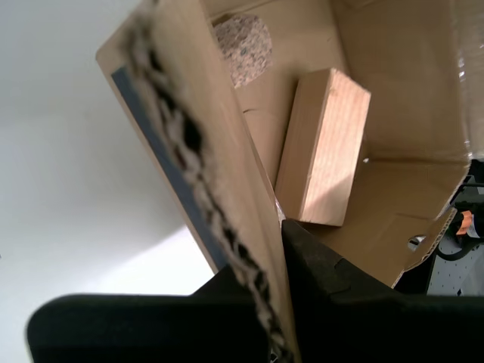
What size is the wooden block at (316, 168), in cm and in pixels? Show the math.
Real size ~ 12.0 cm
Opposite edges: (305, 221), (338, 71)
Size in pixels = sqrt((338 - 305)**2 + (221 - 71)**2) = 154 px
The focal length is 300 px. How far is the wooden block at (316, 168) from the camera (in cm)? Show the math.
Depth = focal length * real size / size in pixels = 300 * 12.0 / 154 = 23.4 cm
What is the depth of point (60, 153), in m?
0.161
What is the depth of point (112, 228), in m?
0.182
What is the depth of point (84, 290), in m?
0.176
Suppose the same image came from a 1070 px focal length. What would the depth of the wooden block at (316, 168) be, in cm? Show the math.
Depth = focal length * real size / size in pixels = 1070 * 12.0 / 154 = 83.4 cm
